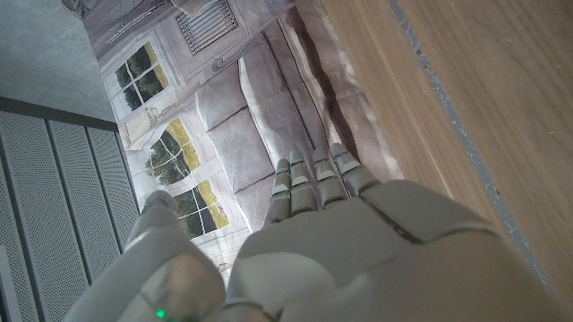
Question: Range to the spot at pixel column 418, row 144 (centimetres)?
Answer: around 38.5 cm

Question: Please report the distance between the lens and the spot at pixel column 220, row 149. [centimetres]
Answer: around 58.5 cm

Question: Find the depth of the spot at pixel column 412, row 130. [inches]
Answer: around 15.1 in

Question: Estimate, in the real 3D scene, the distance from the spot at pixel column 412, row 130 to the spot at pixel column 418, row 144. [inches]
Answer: around 1.1 in

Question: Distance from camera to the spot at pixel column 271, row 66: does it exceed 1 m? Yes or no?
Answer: no

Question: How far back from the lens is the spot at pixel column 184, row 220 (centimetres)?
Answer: around 67.3 cm

